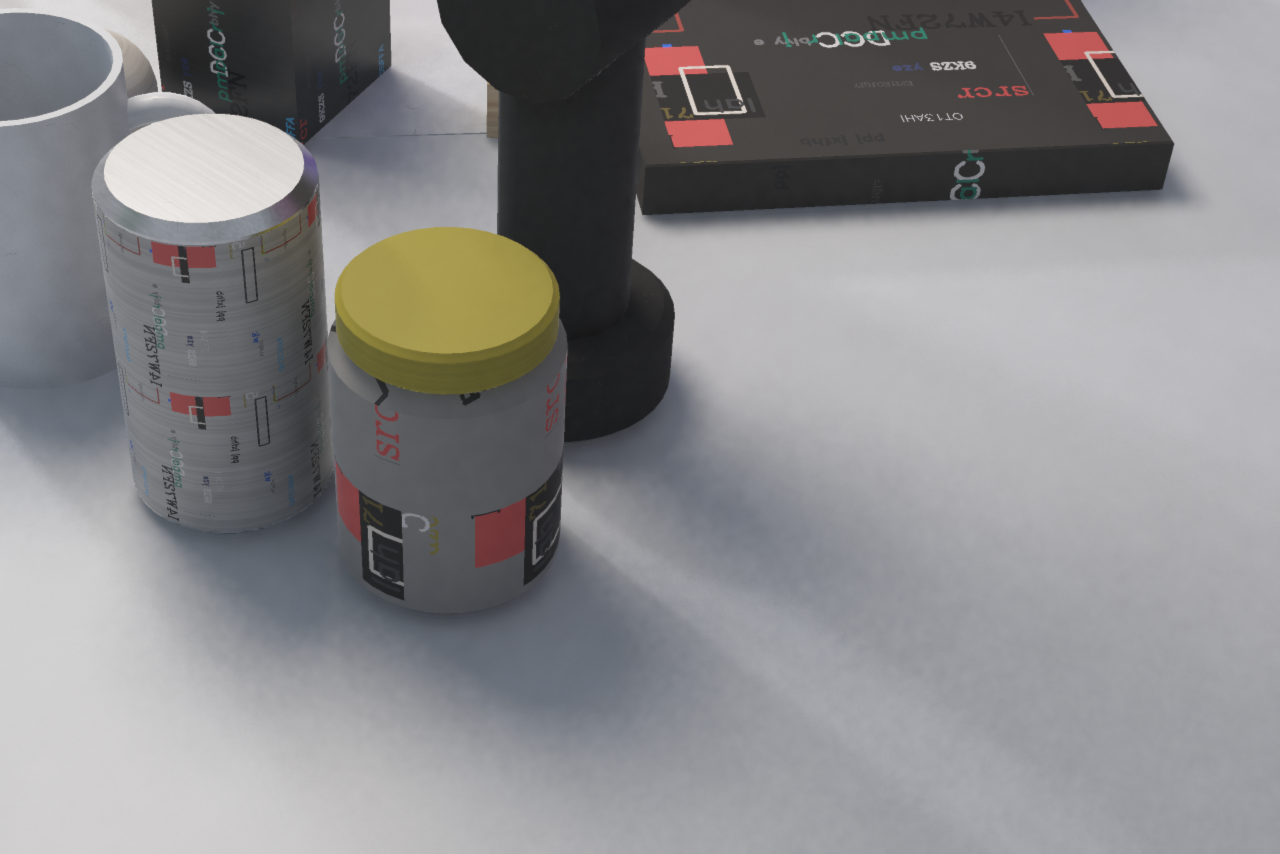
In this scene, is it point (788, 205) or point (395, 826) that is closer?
point (395, 826)

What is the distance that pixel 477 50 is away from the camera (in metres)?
0.620

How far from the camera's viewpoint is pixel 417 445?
58.5cm

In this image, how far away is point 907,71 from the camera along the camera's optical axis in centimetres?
85.7

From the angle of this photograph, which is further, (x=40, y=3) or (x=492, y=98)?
(x=40, y=3)

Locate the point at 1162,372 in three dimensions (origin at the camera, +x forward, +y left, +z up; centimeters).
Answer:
(75.0, -19.2, 2.0)

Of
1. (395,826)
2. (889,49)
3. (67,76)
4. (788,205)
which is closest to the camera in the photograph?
(395,826)

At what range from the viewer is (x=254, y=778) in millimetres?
584

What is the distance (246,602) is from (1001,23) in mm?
445

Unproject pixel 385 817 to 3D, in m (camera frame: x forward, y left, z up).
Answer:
(0.576, 0.072, -0.110)

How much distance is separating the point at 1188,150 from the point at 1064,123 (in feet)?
0.230

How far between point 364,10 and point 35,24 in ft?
0.582

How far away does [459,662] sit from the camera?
0.622m

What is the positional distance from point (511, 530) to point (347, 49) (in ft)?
0.995

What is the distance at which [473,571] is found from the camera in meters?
0.620

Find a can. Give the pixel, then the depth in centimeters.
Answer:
[218, 319], 59.8 centimeters

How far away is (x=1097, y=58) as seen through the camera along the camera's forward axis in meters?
0.874

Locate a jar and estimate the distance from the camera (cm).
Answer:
(448,418), 57.8 cm

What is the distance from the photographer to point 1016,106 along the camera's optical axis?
0.840 m
